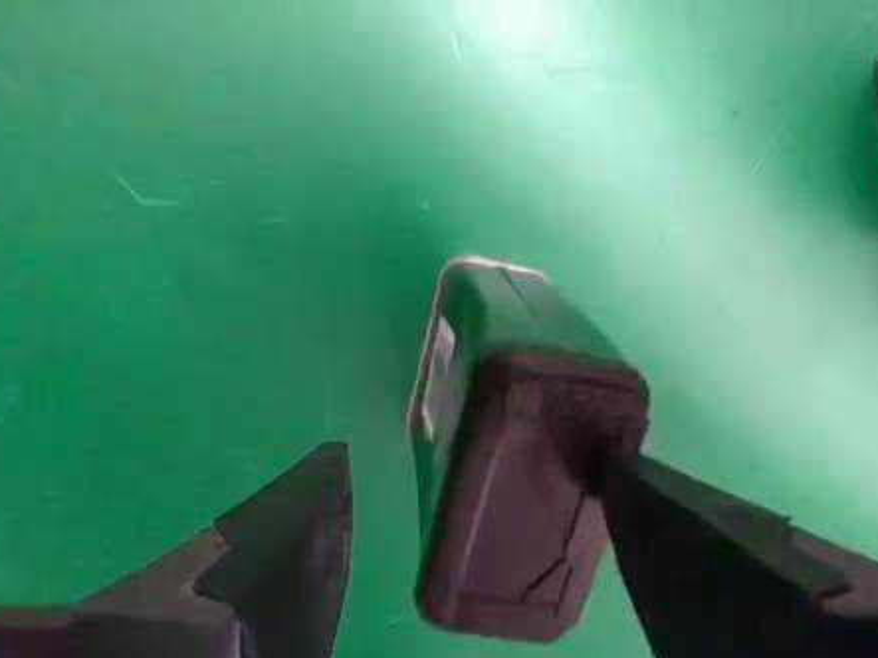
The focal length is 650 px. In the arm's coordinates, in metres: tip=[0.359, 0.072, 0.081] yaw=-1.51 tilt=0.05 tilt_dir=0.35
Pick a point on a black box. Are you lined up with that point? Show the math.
Black box: pixel (506, 466)
Spot straight below the gripper: (487, 471)
Offset right in the image ~ 0.003 m
Offset up in the image ~ 0.002 m
Image right, in the arm's axes = (cos(yaw), sin(yaw)) = (cos(-1.51), sin(-1.51)) = (0.061, -0.998)
Image up, in the arm's axes = (-sin(yaw), cos(yaw)) = (0.998, 0.061)
Move = offset right * image right + offset up * image up = 0.003 * (0.061, -0.998) + 0.002 * (0.998, 0.061) = (0.002, -0.003) m
Target = tip + move = (0.359, 0.072) + (0.002, -0.003) = (0.361, 0.069) m
Distance to move = sqrt(0.002**2 + (-0.003)**2) = 0.004 m
Lined up (within 0.02 m)? 0.004 < 0.02, so yes
